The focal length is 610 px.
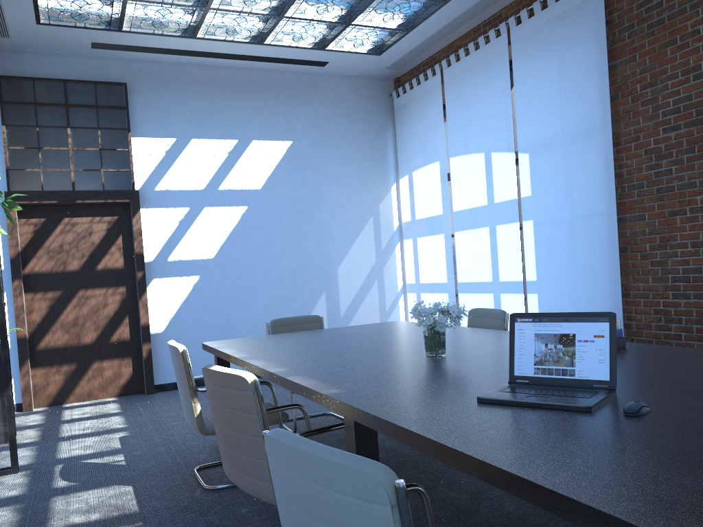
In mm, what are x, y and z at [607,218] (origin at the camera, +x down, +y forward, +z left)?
(-607, 5330, -2247)

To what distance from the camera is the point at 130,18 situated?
6.17m

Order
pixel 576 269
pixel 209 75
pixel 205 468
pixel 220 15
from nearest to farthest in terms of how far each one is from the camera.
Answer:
pixel 205 468
pixel 576 269
pixel 220 15
pixel 209 75

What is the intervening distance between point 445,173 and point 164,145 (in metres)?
3.47

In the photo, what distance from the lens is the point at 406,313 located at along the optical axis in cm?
879

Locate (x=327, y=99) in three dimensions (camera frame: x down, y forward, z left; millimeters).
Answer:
(-2566, 8302, 323)

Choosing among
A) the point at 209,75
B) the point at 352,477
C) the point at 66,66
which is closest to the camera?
the point at 352,477

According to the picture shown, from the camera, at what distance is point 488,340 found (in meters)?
3.74

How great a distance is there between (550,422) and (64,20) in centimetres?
634

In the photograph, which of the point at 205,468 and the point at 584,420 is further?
the point at 205,468

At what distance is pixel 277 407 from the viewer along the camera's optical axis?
9.99ft

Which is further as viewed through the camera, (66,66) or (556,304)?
(66,66)

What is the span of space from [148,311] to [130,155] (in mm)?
1861

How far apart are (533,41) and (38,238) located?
574cm

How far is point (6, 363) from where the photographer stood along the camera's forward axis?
4.40m

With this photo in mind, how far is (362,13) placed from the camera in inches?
254

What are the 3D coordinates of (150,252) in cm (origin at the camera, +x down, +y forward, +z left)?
(-42, 735, 243)

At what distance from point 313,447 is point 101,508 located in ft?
9.30

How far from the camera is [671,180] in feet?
15.8

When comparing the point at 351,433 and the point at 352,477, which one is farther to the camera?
the point at 351,433

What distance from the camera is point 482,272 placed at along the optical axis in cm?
703

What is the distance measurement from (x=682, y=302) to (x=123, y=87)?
20.8ft

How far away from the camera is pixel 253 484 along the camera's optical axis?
2.55 m
